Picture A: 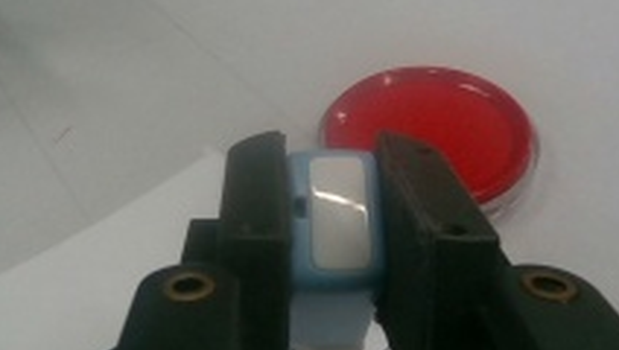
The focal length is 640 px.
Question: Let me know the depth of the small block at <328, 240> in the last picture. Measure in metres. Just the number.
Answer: 0.091

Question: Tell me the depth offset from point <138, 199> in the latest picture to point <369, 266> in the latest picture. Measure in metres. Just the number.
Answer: -0.153

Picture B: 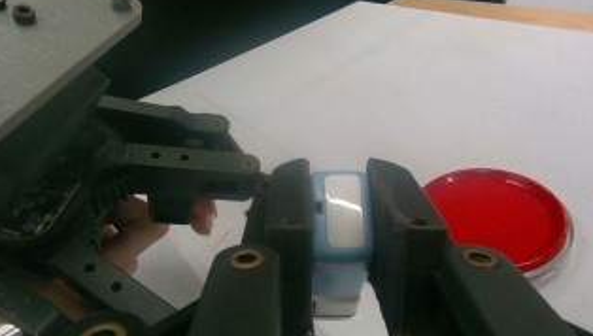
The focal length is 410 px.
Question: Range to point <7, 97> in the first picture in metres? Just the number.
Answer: 0.295

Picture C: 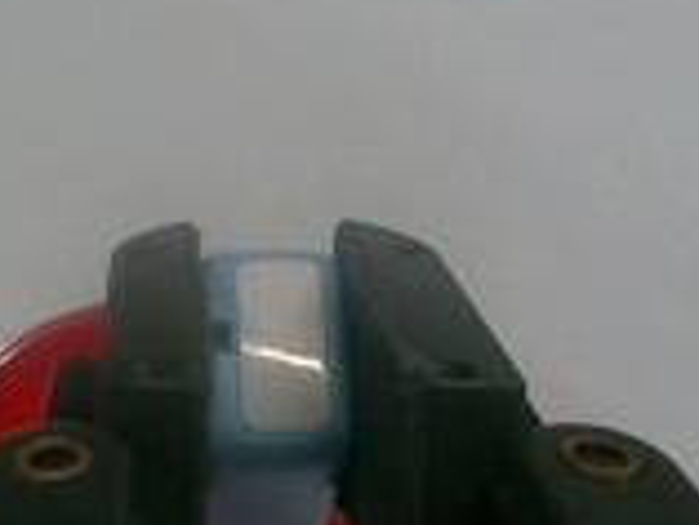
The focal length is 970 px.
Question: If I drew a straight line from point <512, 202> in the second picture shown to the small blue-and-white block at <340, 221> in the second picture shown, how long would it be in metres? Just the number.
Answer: 0.165

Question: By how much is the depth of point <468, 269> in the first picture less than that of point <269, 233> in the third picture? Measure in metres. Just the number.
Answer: 0.125

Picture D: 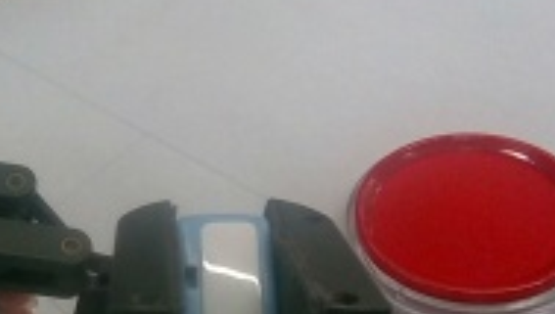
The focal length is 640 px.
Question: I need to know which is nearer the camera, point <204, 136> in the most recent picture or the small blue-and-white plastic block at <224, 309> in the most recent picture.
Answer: small blue-and-white plastic block at <224, 309> in the most recent picture

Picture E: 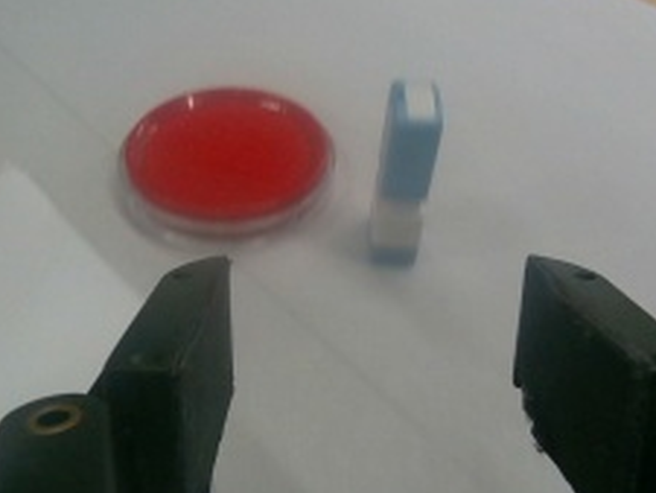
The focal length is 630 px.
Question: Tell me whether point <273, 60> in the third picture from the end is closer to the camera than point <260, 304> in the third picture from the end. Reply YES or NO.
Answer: NO

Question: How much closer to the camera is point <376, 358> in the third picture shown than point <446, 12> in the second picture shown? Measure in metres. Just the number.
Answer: 0.451

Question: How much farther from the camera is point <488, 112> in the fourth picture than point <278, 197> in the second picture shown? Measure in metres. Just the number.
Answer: 0.202

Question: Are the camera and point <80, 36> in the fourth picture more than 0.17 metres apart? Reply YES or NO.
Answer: YES

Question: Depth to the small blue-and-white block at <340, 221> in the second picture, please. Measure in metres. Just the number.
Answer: 0.090

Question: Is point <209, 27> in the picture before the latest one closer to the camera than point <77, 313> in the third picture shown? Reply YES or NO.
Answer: NO

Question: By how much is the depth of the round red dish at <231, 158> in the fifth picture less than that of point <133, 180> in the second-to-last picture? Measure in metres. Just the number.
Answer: 0.055

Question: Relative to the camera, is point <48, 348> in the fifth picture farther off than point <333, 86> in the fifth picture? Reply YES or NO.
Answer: NO

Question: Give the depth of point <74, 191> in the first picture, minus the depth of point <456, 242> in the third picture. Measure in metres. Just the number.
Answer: 0.043

